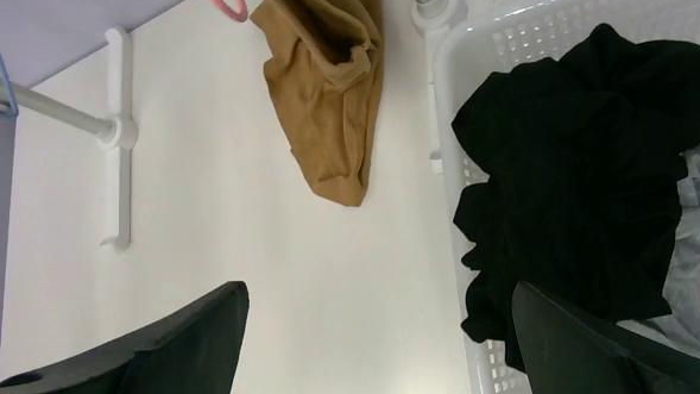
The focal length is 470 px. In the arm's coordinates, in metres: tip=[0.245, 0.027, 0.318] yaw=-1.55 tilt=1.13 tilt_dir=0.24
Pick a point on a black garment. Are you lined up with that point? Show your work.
Black garment: pixel (576, 137)
Spot straight below the gripper: (495, 308)
Gap right in the image ~ 0.060 m
Gap up in the image ~ 0.097 m
Image right, in the arm's axes = (cos(yaw), sin(yaw)) = (cos(-1.55), sin(-1.55)) = (0.021, -1.000)
Image up, in the arm's axes = (-sin(yaw), cos(yaw)) = (1.000, 0.021)
Move = gap right * image right + gap up * image up = 0.060 * (0.021, -1.000) + 0.097 * (1.000, 0.021) = (0.098, -0.058) m
Goal = tip + move = (0.245, 0.027) + (0.098, -0.058) = (0.343, -0.031) m
Length of the move = sqrt(0.098**2 + (-0.058)**2) = 0.114 m
Lined up (within 0.02 m)? 0.114 >= 0.02, so no
